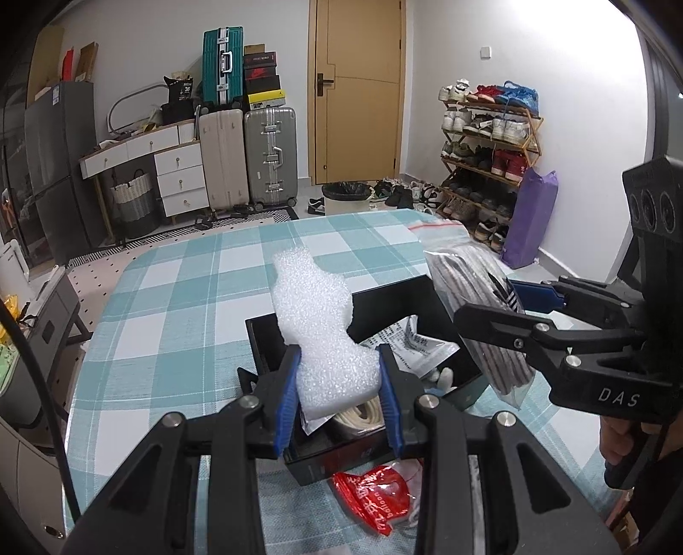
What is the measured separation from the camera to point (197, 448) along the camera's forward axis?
0.061m

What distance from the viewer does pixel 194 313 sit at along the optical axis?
302mm

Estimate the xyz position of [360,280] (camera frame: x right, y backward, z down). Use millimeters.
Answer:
(28, -370, -5)

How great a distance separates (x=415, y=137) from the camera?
2.176m

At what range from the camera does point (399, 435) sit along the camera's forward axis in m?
0.069

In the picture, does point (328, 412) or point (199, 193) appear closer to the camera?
point (328, 412)

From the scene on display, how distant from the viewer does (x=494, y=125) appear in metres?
1.066

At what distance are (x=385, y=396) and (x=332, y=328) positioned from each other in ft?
0.129

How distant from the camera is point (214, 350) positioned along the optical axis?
0.257 m

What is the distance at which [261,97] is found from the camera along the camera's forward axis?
1388 millimetres

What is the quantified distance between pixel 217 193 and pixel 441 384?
71.92 inches

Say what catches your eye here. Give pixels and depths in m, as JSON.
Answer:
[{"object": "door", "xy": [359, 90], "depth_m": 1.867}, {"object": "red packet", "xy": [380, 500], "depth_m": 0.127}, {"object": "tablecloth", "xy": [179, 299], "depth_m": 0.321}, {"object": "box", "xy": [393, 308], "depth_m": 0.252}]

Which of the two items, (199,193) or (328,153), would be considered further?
(328,153)

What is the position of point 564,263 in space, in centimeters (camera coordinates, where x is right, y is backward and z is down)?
(128.3, -109.5, -11.9)

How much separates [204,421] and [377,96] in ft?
8.568

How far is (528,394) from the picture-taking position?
20.9cm

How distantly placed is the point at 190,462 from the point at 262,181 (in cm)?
183.6

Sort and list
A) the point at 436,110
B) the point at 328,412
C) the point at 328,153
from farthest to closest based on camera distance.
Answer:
the point at 328,153, the point at 436,110, the point at 328,412
